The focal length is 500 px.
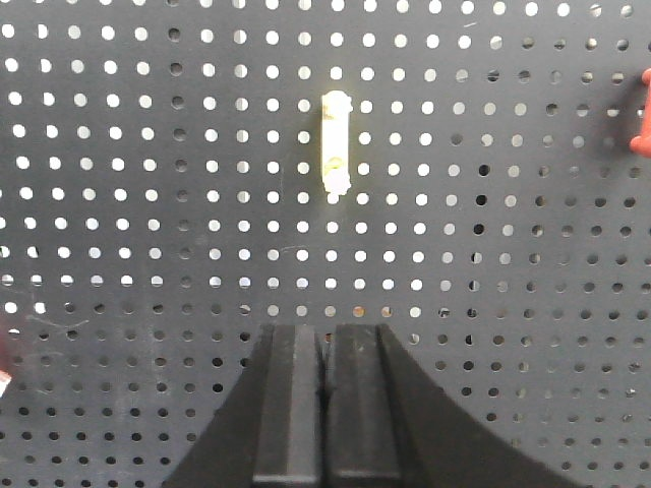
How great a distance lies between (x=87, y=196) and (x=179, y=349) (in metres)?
0.099

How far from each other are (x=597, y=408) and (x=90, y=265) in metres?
0.304

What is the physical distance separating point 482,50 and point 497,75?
0.015 metres

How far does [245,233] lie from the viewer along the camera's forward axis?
0.275 metres

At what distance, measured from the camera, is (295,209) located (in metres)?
0.273

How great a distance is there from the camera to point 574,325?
289 mm

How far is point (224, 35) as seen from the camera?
0.255 metres

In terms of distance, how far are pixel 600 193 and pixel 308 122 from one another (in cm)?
16.2

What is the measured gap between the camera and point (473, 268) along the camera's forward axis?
0.280m

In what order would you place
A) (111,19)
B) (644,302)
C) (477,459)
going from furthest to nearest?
(644,302), (111,19), (477,459)

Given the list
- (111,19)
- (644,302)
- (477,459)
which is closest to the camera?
(477,459)

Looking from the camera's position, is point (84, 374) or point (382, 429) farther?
point (84, 374)

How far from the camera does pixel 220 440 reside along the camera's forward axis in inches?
2.89

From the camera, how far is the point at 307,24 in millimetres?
254

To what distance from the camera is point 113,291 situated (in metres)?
0.282

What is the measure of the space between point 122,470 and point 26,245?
146 mm

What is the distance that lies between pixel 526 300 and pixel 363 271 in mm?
94

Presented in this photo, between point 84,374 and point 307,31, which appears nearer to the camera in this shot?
point 307,31

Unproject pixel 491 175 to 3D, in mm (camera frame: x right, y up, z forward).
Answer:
(89, 28, 269)

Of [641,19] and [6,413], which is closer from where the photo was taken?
[641,19]

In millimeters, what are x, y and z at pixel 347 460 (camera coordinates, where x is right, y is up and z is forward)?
(3, -34, 73)

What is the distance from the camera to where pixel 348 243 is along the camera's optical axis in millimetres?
277

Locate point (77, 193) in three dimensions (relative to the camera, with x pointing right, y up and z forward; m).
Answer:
(-0.131, 0.018, 0.270)
